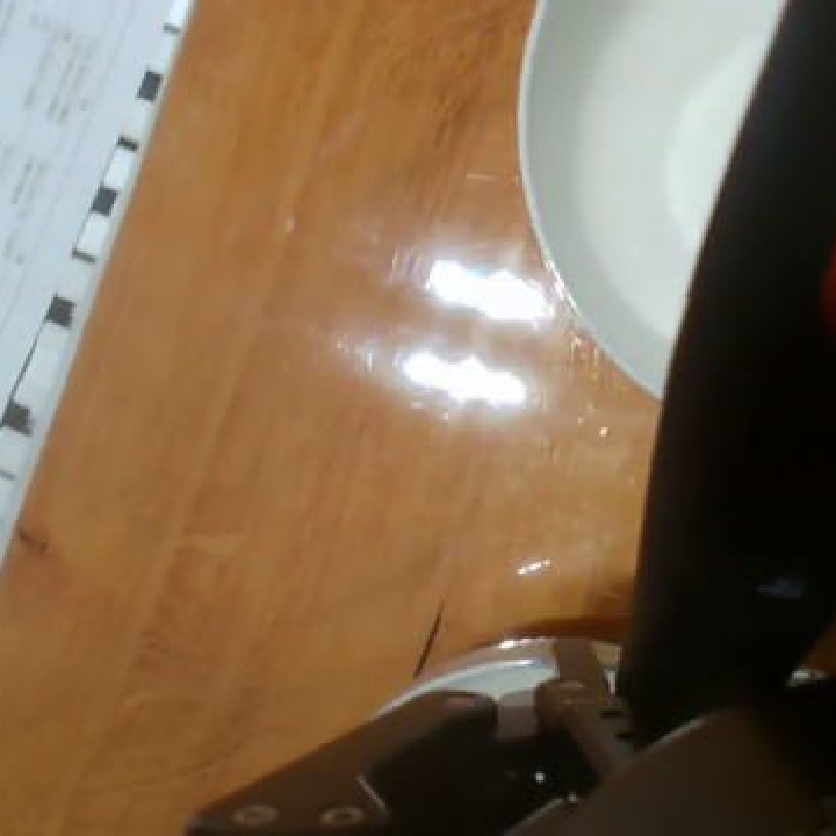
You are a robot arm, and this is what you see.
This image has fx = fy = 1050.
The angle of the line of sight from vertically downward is 11°.
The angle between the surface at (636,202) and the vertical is 57°.
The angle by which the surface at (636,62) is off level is 44°.
